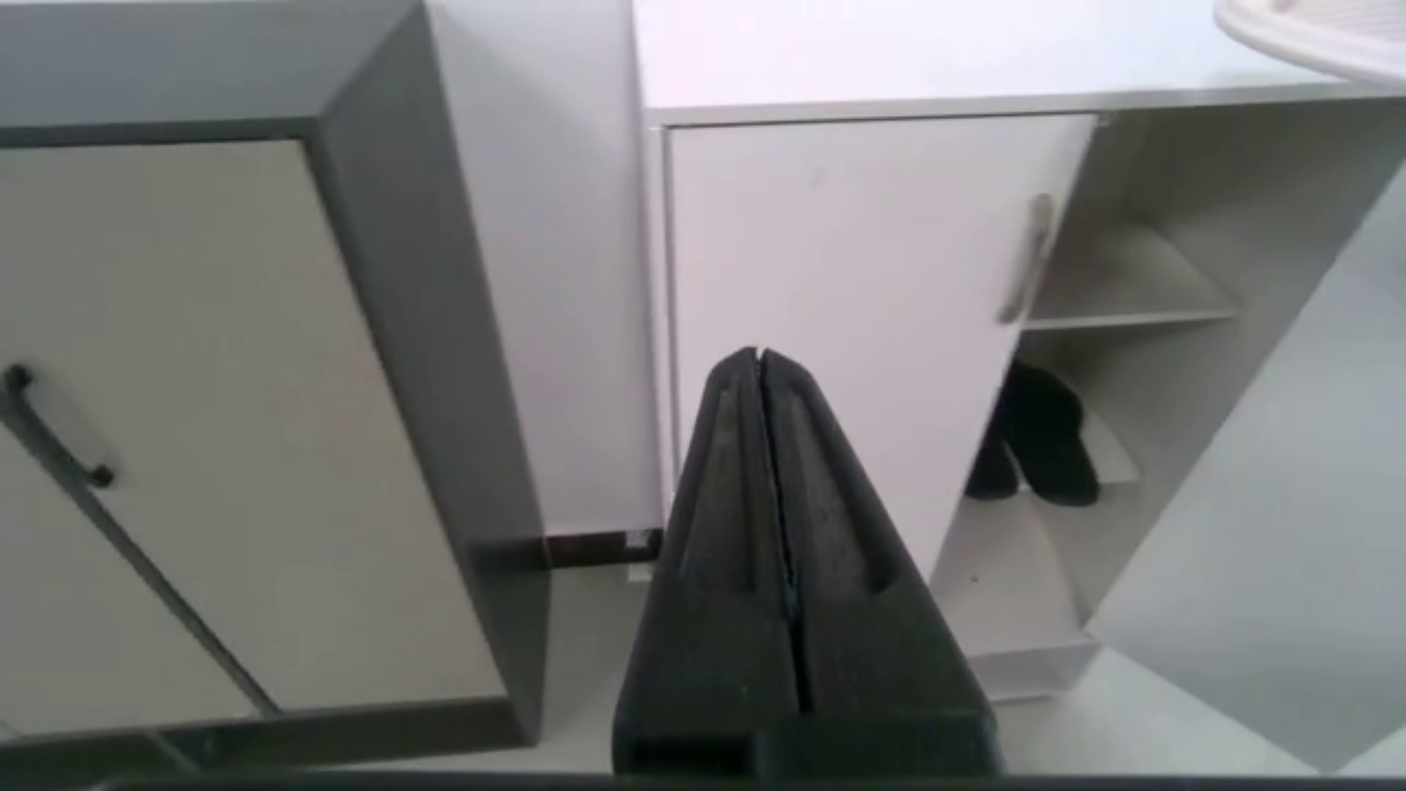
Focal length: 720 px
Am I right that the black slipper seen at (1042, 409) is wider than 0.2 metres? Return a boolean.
false
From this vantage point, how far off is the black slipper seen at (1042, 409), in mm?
The black slipper seen at (1042, 409) sits about 797 millimetres away.
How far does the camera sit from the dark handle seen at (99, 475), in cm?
52.1 centimetres.
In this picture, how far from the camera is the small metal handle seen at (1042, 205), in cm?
Roughly 46.6 centimetres from the viewpoint.
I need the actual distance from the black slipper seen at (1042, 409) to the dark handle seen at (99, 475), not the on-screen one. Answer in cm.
It's about 86.7 centimetres.
